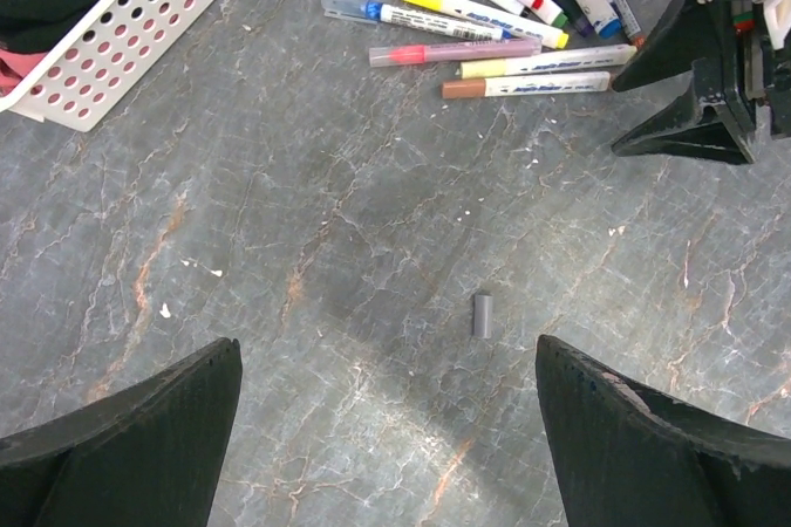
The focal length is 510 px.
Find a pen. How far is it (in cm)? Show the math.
Location: (517, 47)
Endpoints: (369, 57), (540, 46)
Apparent size = √((540 - 369)² + (57 - 46)²) = 171 px
Actual size ≈ 11.8 cm
Distance = focal length × actual size / apparent size = 510 × 11.8 / 171 = 35.2 cm
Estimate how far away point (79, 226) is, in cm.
36.7
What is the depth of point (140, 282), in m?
0.37
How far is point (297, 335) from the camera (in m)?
0.36
